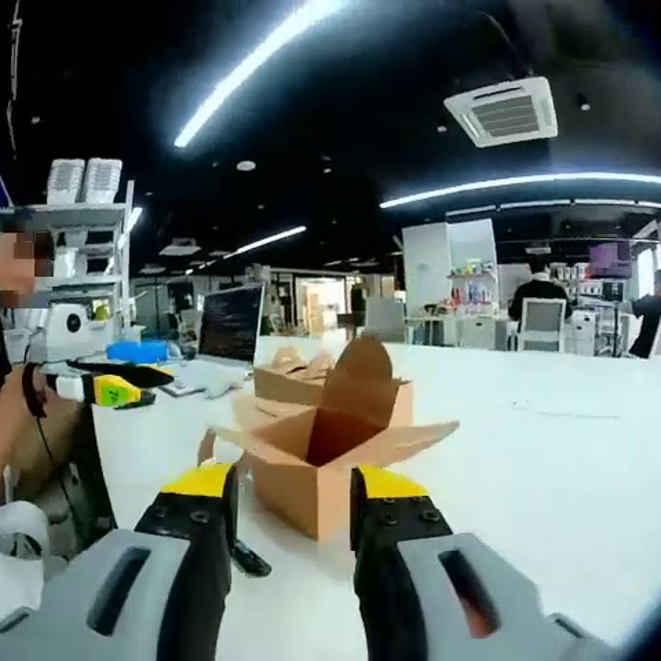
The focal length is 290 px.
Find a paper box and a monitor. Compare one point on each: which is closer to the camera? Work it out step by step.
Paper box: at (303, 448), depth ≈ 31.2 cm
Monitor: at (232, 310), depth ≈ 92.4 cm
Comparison: 31.2 < 92.4
Closer: paper box
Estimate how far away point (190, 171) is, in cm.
305.4
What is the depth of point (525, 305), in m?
1.94
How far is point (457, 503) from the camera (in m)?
0.22
